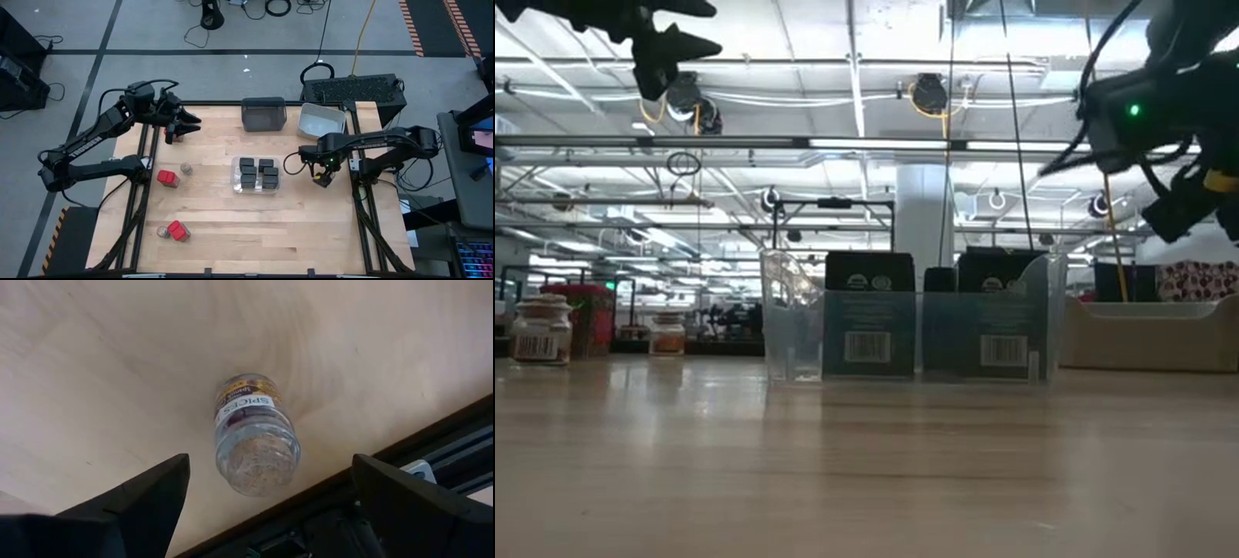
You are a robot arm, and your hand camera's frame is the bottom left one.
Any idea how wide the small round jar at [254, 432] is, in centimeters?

3.6 cm

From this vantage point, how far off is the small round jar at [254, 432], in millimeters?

102 mm

